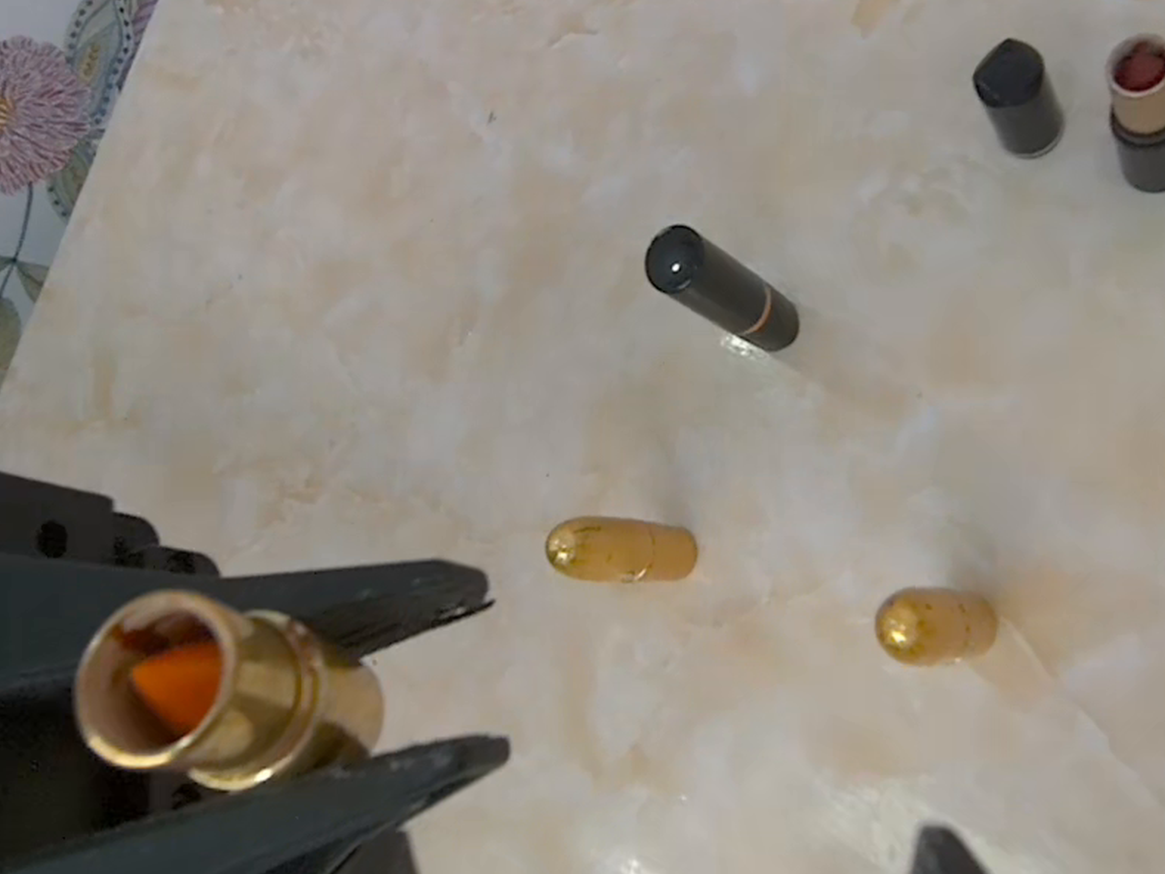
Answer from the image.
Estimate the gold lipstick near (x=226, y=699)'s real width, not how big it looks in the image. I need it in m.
~0.022m.
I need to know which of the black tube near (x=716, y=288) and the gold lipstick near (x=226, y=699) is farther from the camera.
The black tube.
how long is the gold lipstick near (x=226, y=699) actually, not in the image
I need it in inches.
~1.5in.
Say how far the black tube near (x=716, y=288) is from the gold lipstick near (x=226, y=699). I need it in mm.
~194mm.
